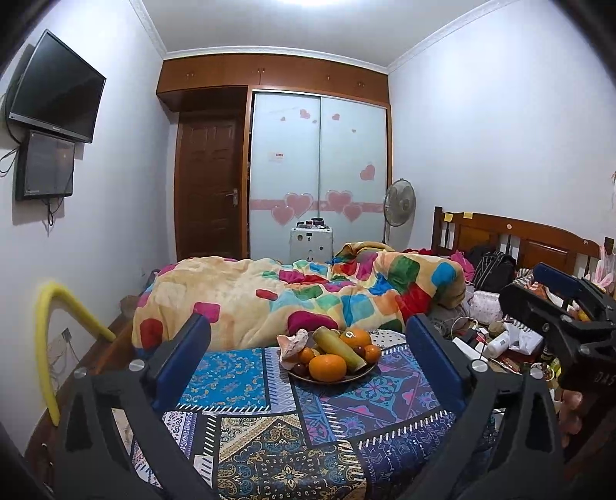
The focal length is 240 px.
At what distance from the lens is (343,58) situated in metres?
1.976

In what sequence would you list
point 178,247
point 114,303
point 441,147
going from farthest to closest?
1. point 178,247
2. point 441,147
3. point 114,303

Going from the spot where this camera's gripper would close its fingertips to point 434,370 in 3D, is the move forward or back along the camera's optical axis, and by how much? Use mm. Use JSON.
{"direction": "back", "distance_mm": 49}

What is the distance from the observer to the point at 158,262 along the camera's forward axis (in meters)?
2.251

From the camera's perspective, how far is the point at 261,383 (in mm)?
369

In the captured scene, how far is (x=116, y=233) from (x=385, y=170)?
261.8 centimetres

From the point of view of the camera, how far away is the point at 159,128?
2000mm

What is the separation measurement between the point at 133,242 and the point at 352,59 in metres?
2.910

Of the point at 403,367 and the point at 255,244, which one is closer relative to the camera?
the point at 403,367

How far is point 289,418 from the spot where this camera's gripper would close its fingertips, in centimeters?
27.2

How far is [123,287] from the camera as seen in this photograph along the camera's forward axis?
1.423 meters

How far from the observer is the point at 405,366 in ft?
1.312

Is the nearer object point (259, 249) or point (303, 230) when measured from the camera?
point (303, 230)

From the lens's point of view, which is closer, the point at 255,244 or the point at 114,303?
the point at 114,303

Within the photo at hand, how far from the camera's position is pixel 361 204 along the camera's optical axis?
2393 millimetres

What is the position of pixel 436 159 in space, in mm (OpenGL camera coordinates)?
(1075, 746, -1685)

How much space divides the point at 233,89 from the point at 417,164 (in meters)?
1.955

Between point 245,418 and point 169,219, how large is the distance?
2.845 m

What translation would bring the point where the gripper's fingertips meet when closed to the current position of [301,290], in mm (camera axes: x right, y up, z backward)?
(-31, -137, -823)

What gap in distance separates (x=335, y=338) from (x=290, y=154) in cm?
207.0

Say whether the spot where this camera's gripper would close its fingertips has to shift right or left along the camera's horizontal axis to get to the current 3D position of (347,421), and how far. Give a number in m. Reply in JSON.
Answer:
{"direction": "right", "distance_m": 0.056}

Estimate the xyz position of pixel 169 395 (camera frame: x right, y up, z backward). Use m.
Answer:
(-0.054, -0.057, -0.066)

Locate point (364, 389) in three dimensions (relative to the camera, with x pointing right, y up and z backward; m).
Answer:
(0.096, -0.243, -0.348)

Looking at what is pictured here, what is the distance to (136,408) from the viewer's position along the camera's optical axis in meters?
0.044

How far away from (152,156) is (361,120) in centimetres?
224.2

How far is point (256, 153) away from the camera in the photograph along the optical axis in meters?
2.105

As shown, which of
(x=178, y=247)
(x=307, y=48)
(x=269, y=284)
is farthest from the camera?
(x=178, y=247)
